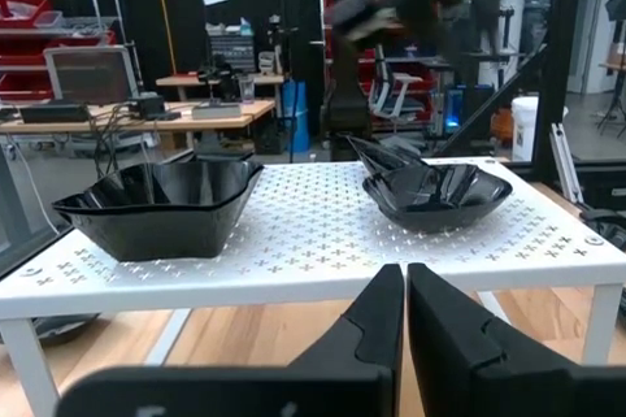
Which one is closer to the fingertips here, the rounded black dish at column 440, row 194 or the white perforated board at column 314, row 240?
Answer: the white perforated board
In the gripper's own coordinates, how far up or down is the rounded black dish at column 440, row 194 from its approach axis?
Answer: down 1.1 inches
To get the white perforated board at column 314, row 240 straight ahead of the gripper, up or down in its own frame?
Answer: down
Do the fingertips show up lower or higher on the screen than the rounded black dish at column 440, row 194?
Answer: lower
